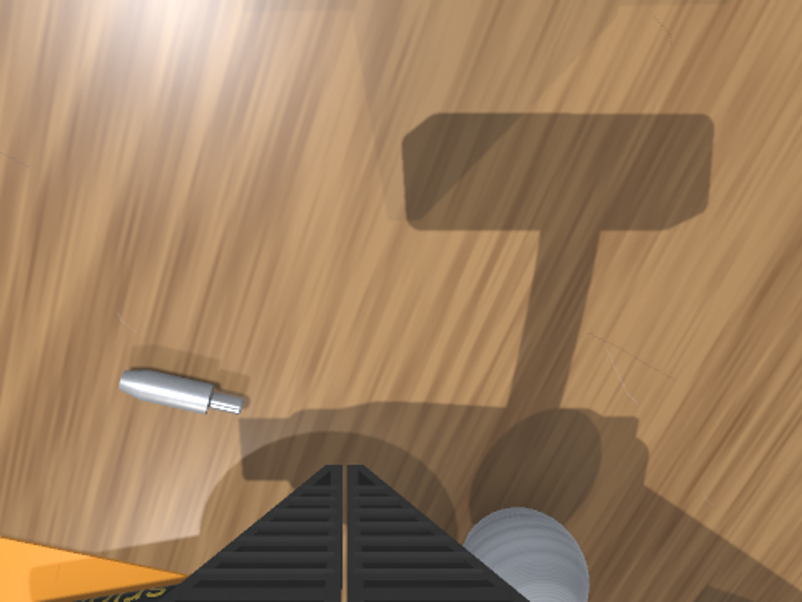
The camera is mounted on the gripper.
<question>The gripper should point straight at the plug. How far must it move in each in-plane direction?</question>
<answer>left by 0.054 m, then up by 0.001 m</answer>
<question>Is the gripper to the left of the ball in the image?</question>
<answer>yes</answer>
<question>What is the depth value of the ball?</question>
<answer>approximately 0.192 m</answer>
<question>Is the surface at (747, 32) on the gripper's right or left side?</question>
<answer>right</answer>
